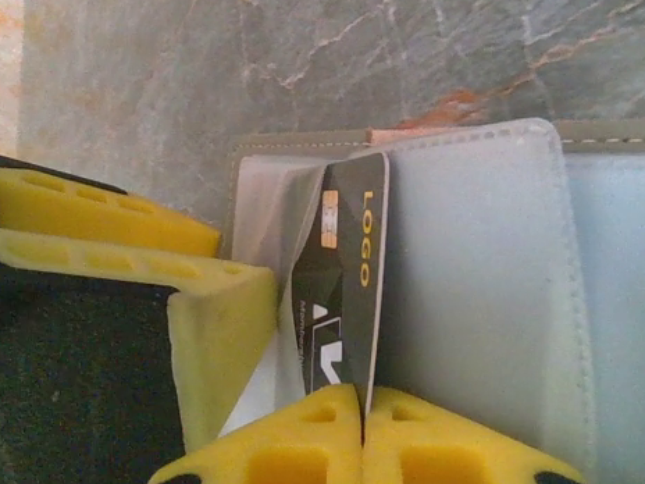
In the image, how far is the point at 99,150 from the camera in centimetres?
29.6

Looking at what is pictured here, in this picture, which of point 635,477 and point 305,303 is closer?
point 635,477

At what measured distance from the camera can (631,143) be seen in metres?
0.070

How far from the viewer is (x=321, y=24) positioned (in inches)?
5.08

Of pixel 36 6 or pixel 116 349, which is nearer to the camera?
pixel 116 349

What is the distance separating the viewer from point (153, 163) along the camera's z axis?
22.6cm

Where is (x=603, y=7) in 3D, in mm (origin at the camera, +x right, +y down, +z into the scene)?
(40, -33, 72)

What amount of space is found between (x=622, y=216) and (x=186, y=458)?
0.065 m

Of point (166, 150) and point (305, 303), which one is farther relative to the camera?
point (166, 150)

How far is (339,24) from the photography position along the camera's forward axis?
123 millimetres

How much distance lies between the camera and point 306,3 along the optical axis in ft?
0.440

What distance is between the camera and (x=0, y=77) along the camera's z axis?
601mm

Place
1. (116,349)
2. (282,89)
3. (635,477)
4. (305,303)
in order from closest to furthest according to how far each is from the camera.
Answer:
(635,477)
(116,349)
(305,303)
(282,89)

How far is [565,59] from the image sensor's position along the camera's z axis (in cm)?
7.7

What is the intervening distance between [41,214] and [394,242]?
8.8 centimetres

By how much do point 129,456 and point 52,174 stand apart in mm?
86

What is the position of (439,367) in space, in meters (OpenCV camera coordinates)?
(0.019, 0.021, 0.090)

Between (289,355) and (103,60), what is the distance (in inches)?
9.22

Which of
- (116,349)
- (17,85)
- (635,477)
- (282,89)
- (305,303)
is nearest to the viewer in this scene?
(635,477)

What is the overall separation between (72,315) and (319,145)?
6.7 cm

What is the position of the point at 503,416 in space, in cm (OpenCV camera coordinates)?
(2.7, 2.6, 8.1)

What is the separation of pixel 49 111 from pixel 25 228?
0.330 m

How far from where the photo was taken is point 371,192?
0.098 meters
